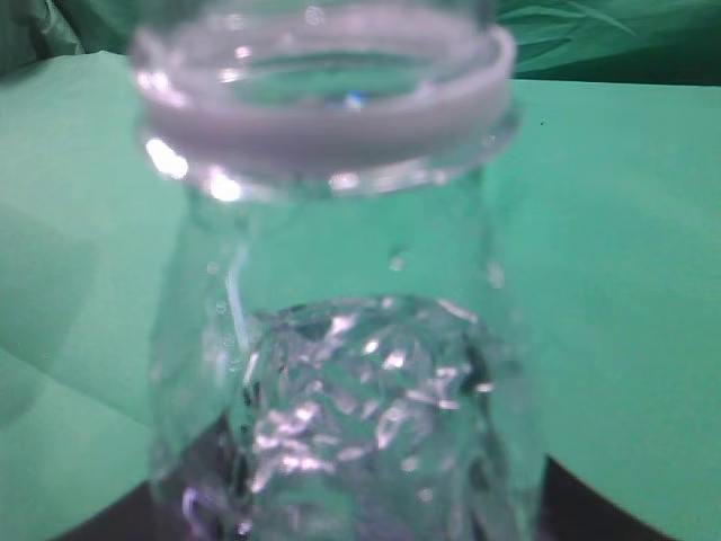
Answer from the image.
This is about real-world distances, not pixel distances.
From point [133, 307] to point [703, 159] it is 31.1 cm.
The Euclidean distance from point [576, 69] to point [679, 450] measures 32.3 cm.
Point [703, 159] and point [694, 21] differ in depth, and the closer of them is point [703, 159].
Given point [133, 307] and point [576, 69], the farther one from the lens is point [576, 69].
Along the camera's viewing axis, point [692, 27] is 36.9 cm out.
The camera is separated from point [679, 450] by 17.9 cm.
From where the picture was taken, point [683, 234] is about 25.5 cm away.
